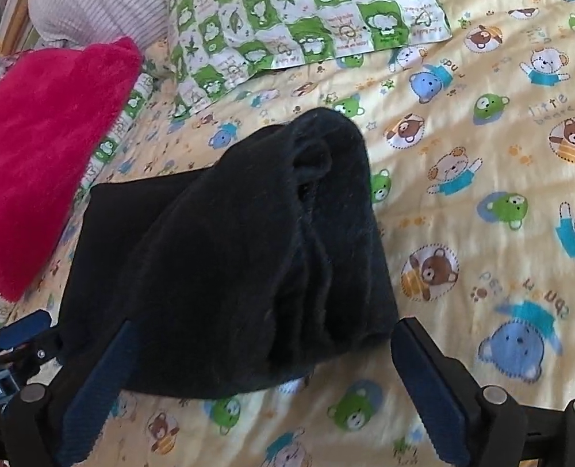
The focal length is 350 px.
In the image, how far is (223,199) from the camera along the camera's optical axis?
14.0 cm

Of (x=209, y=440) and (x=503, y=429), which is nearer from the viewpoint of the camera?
(x=503, y=429)

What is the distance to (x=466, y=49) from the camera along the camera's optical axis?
216mm

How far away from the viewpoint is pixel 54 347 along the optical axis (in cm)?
18.1

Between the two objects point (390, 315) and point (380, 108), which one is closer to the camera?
point (390, 315)

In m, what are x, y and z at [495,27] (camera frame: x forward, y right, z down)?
(0.202, 0.163, -0.155)

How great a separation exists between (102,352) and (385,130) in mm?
222

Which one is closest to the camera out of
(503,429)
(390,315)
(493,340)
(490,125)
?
(503,429)

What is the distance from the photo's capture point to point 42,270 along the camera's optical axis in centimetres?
44.8

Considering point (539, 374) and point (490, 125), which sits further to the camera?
point (490, 125)

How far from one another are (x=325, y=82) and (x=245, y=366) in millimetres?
251

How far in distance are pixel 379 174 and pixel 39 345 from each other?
0.24 metres

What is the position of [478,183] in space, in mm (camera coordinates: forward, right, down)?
(167, 101, -26)

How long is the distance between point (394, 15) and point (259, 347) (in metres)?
0.28

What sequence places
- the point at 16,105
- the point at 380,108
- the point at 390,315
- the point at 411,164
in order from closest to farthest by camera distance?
the point at 390,315
the point at 411,164
the point at 380,108
the point at 16,105

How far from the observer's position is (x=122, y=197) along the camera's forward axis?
239 millimetres

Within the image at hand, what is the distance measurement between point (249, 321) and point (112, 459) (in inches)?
7.41

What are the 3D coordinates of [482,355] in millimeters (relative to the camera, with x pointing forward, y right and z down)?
(122, 79, 49)

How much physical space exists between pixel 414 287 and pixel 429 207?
47 mm

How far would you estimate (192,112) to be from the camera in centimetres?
41.0

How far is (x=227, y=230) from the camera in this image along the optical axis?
13.9cm

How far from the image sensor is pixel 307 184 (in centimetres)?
14.2

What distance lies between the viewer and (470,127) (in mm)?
190
